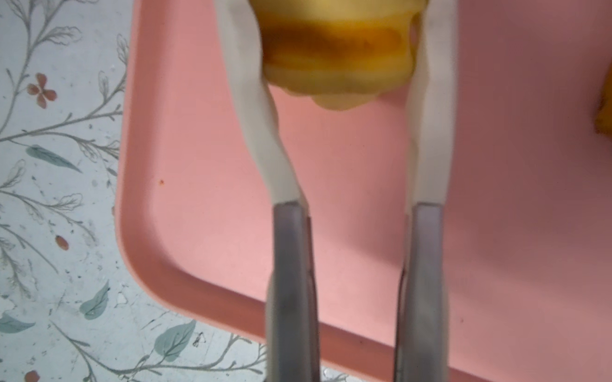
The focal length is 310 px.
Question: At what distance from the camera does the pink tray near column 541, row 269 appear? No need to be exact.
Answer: 11 centimeters

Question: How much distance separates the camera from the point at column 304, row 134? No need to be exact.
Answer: 13 centimeters

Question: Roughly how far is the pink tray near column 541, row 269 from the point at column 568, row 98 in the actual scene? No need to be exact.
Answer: 6 centimeters

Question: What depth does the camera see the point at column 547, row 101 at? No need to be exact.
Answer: 10 centimeters

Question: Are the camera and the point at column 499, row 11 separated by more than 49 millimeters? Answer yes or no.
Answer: yes

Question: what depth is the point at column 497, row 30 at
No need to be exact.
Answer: 10 centimeters

